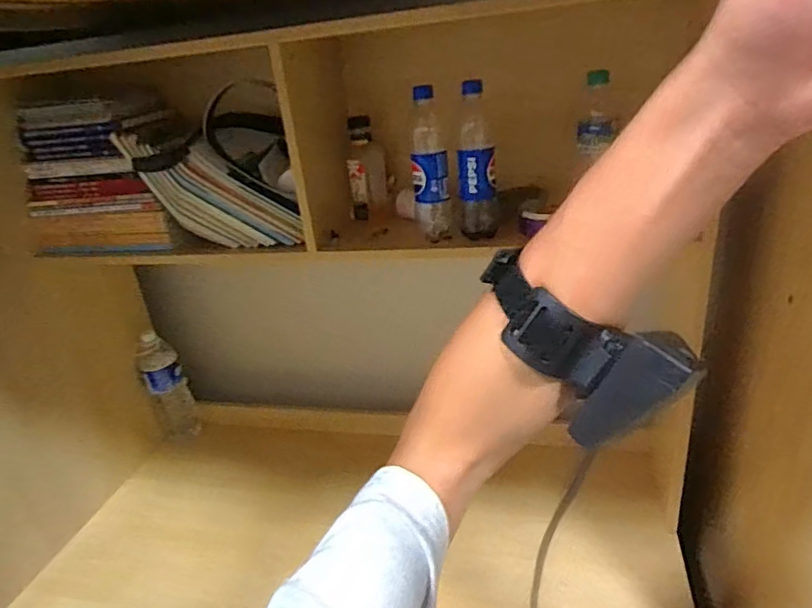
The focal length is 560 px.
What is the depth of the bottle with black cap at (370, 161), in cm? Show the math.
Opposite edges: (356, 115), (368, 219)
Physical span ≈ 19.2 cm
Span in pixels = √((368 − 356)² + (219 − 115)²) = 105 px
Depth = focal length × physical span / span in pixels = 560 × 19.2 / 105 = 102.4 cm
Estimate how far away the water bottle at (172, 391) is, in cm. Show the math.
Opposite edges: (145, 331), (187, 437)
Physical span ≈ 28.6 cm
Span in pixels = √((187 − 145)² + (437 − 331)²) = 114 px
Depth = focal length × physical span / span in pixels = 560 × 28.6 / 114 = 140.5 cm
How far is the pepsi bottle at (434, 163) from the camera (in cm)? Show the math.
Opposite edges: (422, 84), (436, 242)
Physical span ≈ 24.6 cm
Span in pixels = √((436 − 422)² + (242 − 84)²) = 159 px
Depth = focal length × physical span / span in pixels = 560 × 24.6 / 159 = 86.6 cm
